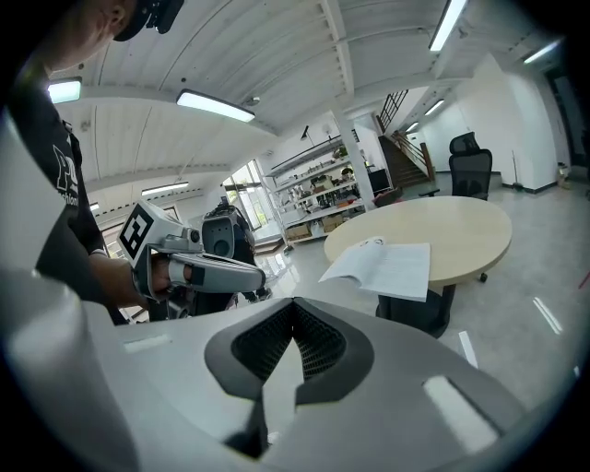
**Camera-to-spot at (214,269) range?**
approx. 0.13 metres

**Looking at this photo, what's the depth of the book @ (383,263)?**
approx. 0.41 metres

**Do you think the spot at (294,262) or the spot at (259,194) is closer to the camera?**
the spot at (294,262)

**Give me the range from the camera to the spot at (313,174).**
approx. 2.82 metres

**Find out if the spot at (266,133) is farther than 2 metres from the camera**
yes

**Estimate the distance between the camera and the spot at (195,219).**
approx. 4.15 metres

